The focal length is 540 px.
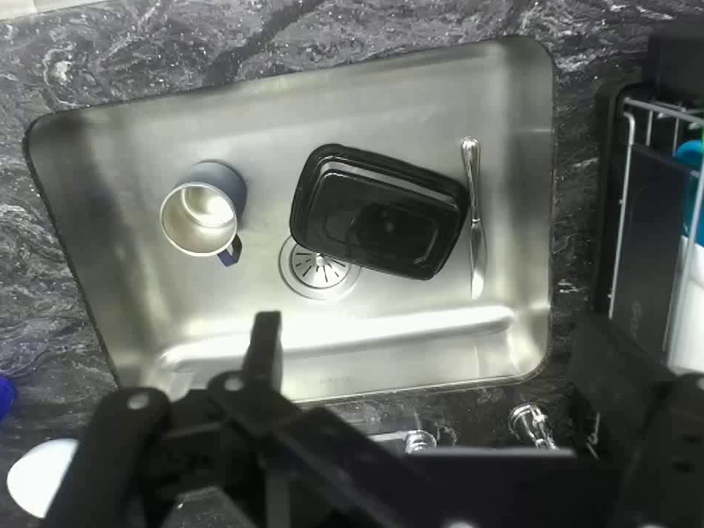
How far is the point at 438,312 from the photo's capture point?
808 mm

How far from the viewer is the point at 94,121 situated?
65.7 centimetres

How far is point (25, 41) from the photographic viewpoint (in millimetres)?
511

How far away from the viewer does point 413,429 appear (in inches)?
27.95

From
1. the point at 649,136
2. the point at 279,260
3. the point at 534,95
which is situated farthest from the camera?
the point at 279,260

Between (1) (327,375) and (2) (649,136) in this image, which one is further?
(1) (327,375)

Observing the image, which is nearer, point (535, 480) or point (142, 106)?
point (535, 480)

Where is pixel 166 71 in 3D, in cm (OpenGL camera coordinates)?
(-18.2, 18.9, -52.2)

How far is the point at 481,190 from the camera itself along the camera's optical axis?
0.72 metres

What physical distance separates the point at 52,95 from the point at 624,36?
0.55 m

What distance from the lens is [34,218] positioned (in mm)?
580

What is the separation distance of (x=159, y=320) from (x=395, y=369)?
360 mm

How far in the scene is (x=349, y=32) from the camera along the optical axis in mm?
506

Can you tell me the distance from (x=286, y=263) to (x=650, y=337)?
45.9 cm

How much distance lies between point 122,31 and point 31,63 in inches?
3.89

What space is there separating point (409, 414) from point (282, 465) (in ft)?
2.09

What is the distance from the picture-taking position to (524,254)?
0.70 metres

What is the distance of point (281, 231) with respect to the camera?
0.74m

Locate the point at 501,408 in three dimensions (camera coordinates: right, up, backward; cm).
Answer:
(19.0, -18.4, -69.3)

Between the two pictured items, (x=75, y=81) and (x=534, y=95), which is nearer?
(x=75, y=81)

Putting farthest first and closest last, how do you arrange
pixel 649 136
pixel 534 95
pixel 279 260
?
pixel 279 260, pixel 534 95, pixel 649 136

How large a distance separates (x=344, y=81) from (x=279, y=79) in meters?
0.08

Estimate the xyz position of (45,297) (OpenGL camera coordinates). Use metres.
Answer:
(-0.366, -0.040, -0.627)
